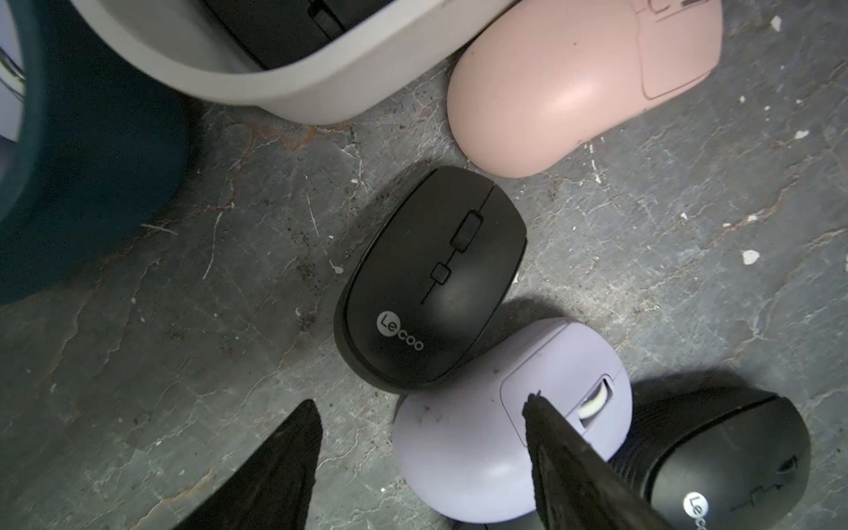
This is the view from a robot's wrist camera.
If I put my fingers on the left side of the pink mouse near (569, 65), from the camera's view, are they between the pink mouse near (569, 65) and the black mouse near (425, 291)? yes
Would a block dropped immediately to the image-left of the black mouse near (425, 291) crowd the space between the black mouse near (425, 291) and the pink mouse near (569, 65)? no
